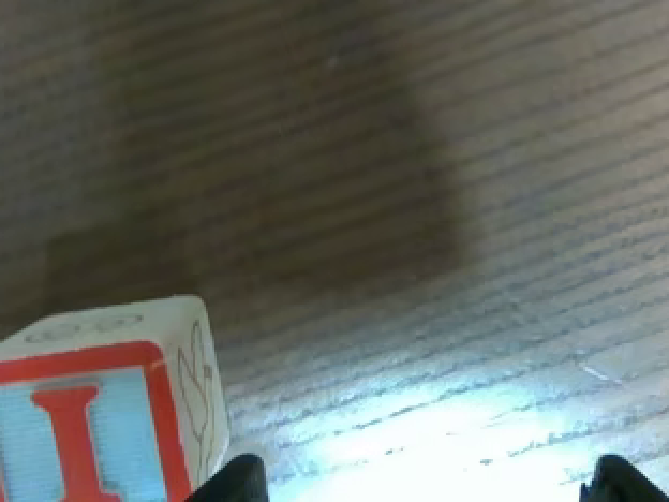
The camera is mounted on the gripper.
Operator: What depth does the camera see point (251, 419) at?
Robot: about 13.6 centimeters
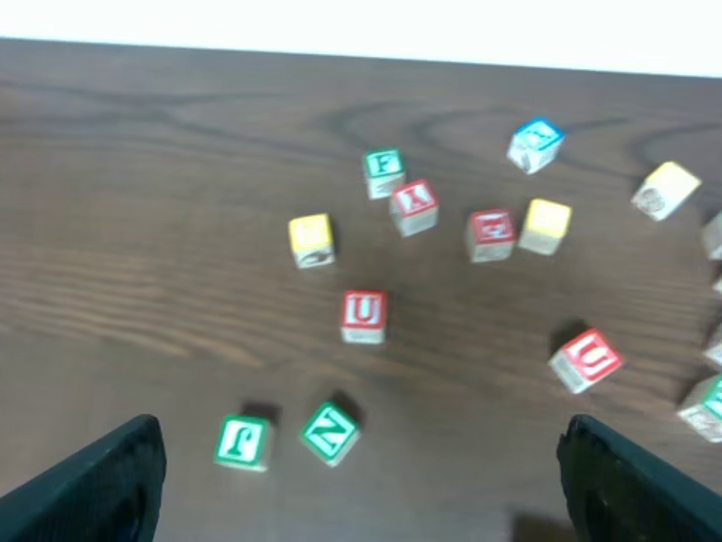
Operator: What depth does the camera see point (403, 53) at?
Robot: about 52.2 centimeters
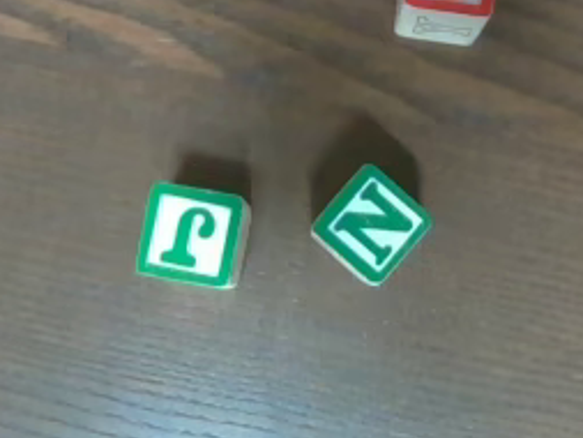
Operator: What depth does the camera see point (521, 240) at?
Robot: about 26.8 centimeters
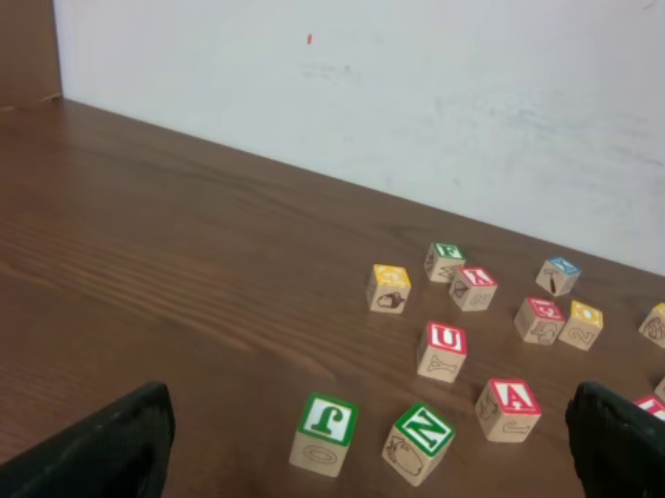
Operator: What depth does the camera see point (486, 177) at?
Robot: about 57.9 centimeters
